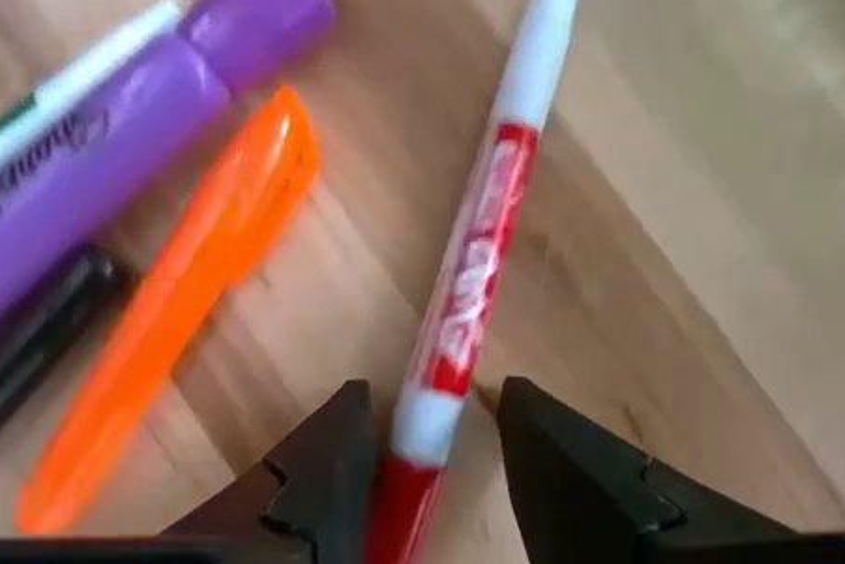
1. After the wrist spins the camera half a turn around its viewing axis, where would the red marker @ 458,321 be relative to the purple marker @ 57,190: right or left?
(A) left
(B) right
A
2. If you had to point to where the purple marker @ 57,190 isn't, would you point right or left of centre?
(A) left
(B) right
B
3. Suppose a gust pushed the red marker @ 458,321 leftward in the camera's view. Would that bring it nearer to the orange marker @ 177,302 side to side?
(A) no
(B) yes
B
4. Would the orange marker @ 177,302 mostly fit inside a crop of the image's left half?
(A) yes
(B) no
A
